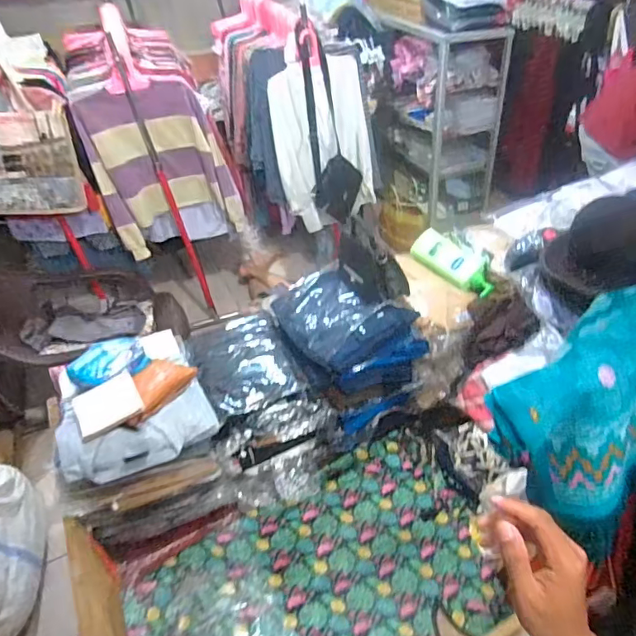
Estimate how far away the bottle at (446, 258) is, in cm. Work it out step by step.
Edge pixels: (413, 242), (493, 286)
Physical span ≈ 20.6 cm
Span in the image = sqrt((493 - 413)^2 + (286 - 242)^2) = 91 px
Focal length ≈ 480 px
Depth = focal length * physical span / span in the image = 480 * 20.6 / 91 = 108.7 cm
